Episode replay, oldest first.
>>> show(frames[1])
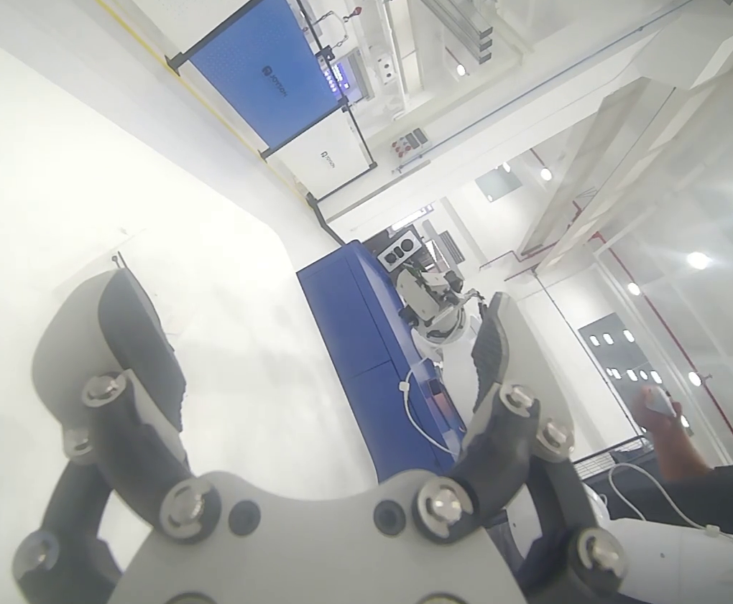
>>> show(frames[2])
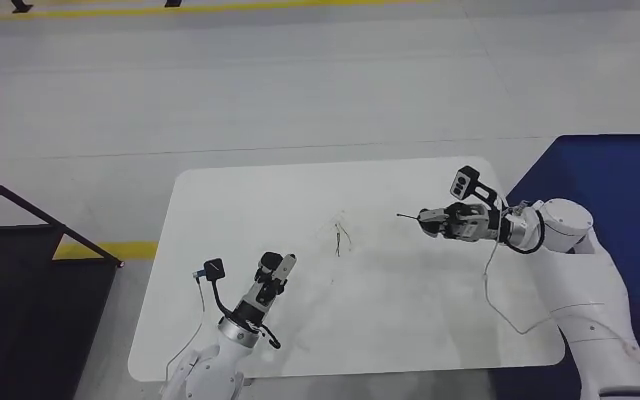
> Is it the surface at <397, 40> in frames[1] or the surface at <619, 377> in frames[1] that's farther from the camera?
The surface at <619, 377> in frames[1], by depth.
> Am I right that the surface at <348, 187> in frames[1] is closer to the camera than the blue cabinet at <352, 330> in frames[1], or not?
no
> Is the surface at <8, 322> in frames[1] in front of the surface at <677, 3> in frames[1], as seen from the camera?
yes
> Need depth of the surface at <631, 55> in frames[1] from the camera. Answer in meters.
Close to 4.10 m.
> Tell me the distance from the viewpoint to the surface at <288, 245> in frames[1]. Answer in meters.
Maybe 3.15 m.
